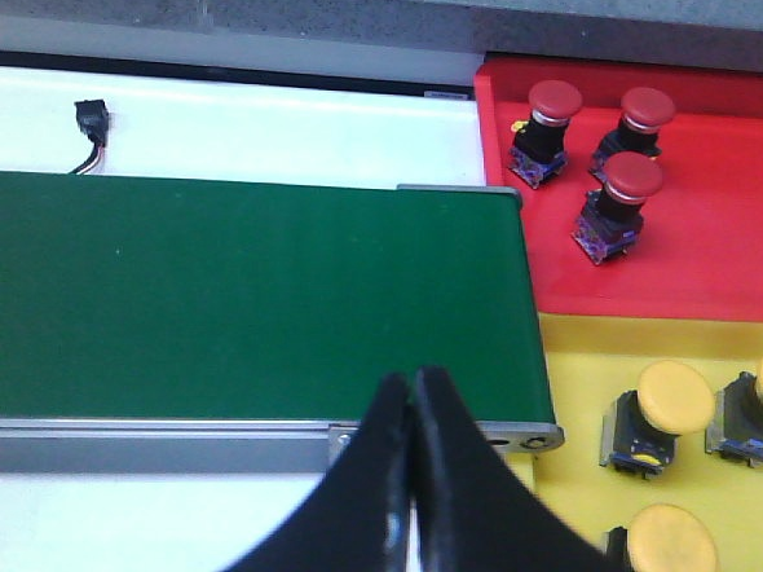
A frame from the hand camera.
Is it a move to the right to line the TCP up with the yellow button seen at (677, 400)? Yes
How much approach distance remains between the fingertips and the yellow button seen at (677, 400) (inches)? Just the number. 6.6
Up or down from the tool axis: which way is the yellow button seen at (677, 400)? down
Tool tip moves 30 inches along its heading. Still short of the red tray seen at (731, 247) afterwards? No
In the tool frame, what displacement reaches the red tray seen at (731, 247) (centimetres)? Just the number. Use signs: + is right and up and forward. 23.1, -9.6, 34.7
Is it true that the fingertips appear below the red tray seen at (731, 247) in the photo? Yes
